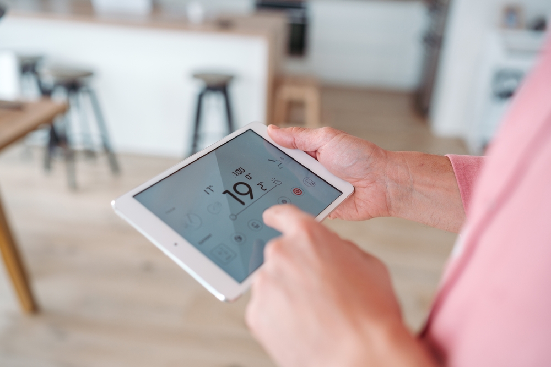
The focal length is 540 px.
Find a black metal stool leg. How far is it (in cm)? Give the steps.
Pixel: (103, 131)
Endpoints: (89, 88), (117, 173)
Apparent size = sqrt((117 - 89)^2 + (173 - 88)^2) = 89 px
Actual size: about 48.0 cm
Distance = focal length * actual size / apparent size = 540 * 48.0 / 89 = 291.2 cm
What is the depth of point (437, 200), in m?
1.148
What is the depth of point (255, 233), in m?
0.954
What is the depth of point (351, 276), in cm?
74.8
